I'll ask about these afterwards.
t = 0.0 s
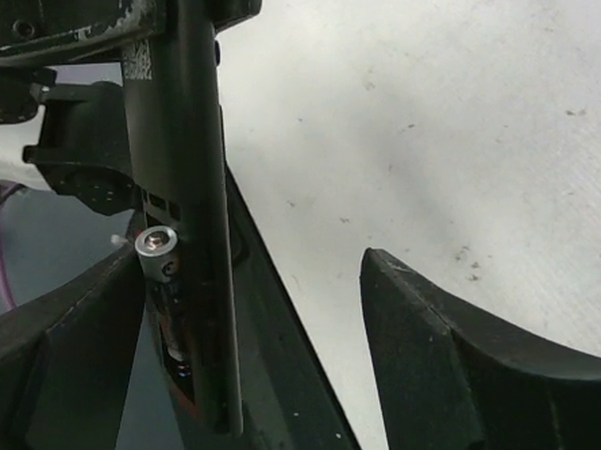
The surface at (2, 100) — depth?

roughly 0.266 metres

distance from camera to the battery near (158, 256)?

roughly 0.118 metres

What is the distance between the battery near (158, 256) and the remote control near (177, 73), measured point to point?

roughly 0.040 metres

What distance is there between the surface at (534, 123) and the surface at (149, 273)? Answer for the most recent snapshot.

roughly 0.271 metres

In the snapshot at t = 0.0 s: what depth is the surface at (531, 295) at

roughly 0.296 metres

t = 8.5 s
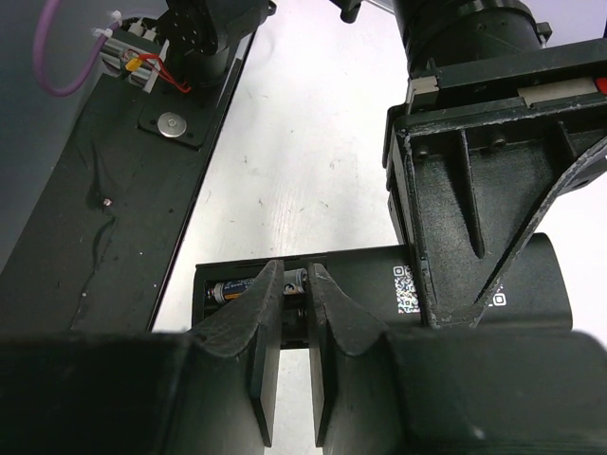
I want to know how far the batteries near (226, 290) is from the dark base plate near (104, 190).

roughly 0.274 metres

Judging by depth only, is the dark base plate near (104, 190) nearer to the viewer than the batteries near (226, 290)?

no

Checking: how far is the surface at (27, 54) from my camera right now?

roughly 0.380 metres

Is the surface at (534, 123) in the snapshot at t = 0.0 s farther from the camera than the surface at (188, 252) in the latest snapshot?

no

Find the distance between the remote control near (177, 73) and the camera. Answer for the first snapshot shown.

roughly 0.105 metres

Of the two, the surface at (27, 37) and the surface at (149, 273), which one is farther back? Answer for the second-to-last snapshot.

the surface at (27, 37)

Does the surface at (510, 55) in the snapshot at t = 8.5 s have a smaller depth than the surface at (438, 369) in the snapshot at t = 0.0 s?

no

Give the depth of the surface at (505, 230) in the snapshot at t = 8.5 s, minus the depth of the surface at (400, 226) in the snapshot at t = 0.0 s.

-0.214 metres

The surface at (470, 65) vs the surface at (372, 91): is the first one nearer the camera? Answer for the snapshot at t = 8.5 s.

yes

